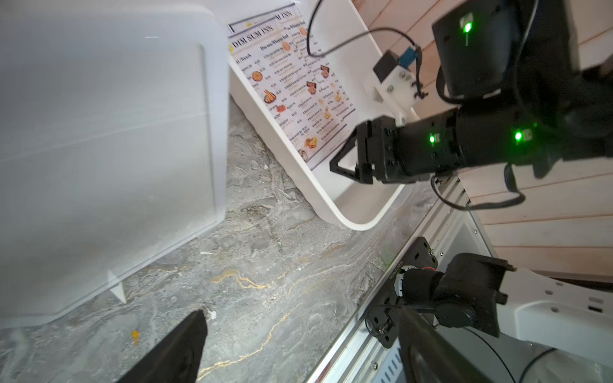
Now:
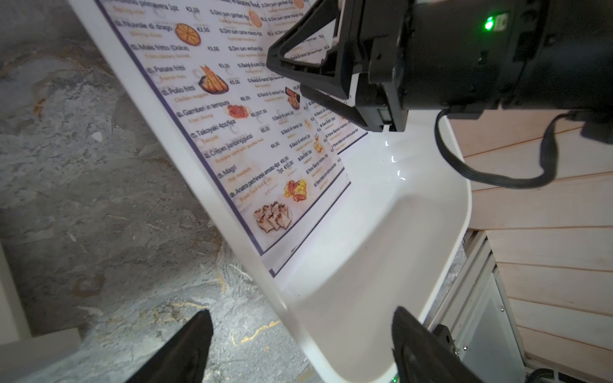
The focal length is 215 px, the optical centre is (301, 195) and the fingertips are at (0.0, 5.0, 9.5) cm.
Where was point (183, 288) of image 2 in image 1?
[257, 199]
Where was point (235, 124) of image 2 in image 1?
[280, 115]
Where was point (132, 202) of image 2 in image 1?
[229, 156]
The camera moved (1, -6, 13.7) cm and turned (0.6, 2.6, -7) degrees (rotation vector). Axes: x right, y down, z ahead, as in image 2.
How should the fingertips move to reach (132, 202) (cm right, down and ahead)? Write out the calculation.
In image 1: (229, 156)
Lens distortion: small
Without the rotation = (229, 156) rotated by (-0.6, -2.6, 7) degrees = (223, 149)
Disparity in x = 223 - 132 = 91 px
Pixels from centre = 223 - 301 = -78 px
Depth = (focal length * move right - pixels from centre * move ahead) / disparity = (215 * 1 - (-78) * 13.7) / 91 = (215 - (-1068.6)) / 91 = 1283.6 / 91 = 14.1 cm
Right of the camera = (x - centre x) * depth / focal length = (132 - 301) * 14.1 / 215 = -11.1 cm
Down from the camera = (y - centre y) * depth / focal length = (202 - 195) * 14.1 / 215 = 0.5 cm
From the fingertips = (right, down, depth) - fingertips = (-11.1, 0.5, 14.1) - (0.0, 5.0, 9.5) = (-11.1, -4.5, 4.6) cm
Between the fingers? no
